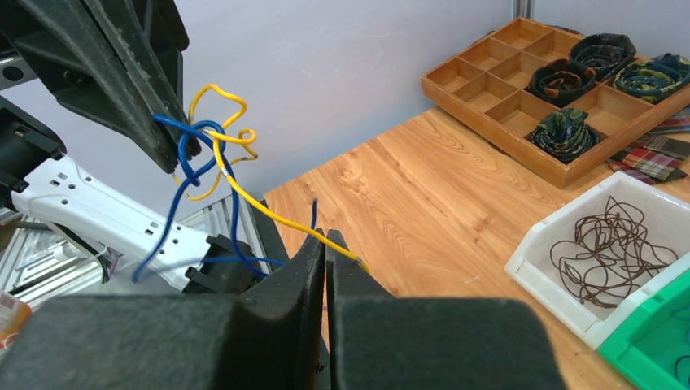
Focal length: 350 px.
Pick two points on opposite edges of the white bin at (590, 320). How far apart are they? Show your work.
Physical size: about 18.6 cm
Edge pixels: (544, 305), (670, 195)
Size in the image = sqrt((670 - 544)^2 + (305 - 195)^2) = 167 px
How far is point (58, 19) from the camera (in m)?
0.10
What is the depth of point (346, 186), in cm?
67.3
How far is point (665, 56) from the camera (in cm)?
56.0
